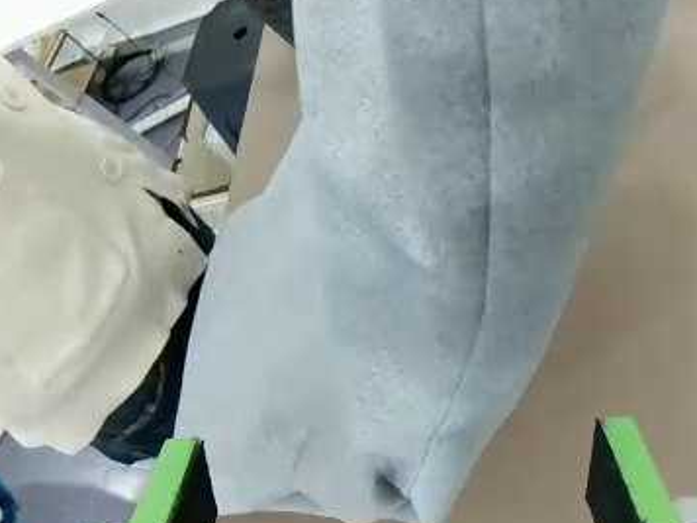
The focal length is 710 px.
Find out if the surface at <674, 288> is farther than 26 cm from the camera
Yes
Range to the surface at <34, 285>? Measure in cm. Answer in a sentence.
The surface at <34, 285> is at a depth of 52.6 cm.
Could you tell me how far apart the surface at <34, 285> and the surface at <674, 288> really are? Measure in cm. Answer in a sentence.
The actual distance between the surface at <34, 285> and the surface at <674, 288> is close to 47.0 cm.
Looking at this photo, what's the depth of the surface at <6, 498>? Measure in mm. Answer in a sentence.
Measured from the camera, the surface at <6, 498> is 1792 mm away.
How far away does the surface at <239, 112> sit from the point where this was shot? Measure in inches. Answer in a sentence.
Measured from the camera, the surface at <239, 112> is 55.1 in away.
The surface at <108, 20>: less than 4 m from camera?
Yes
